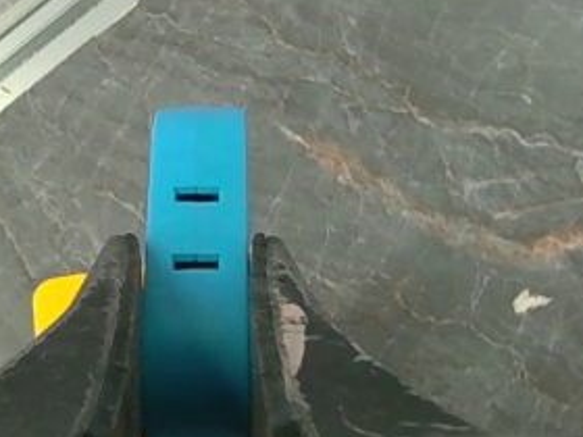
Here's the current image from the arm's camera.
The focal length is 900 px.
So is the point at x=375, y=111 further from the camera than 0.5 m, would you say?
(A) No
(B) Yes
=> A
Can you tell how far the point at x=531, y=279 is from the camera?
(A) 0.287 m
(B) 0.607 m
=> A
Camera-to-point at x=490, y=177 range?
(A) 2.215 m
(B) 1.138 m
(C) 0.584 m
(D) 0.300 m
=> D
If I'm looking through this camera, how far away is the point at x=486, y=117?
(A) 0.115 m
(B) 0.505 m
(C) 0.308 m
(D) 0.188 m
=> C
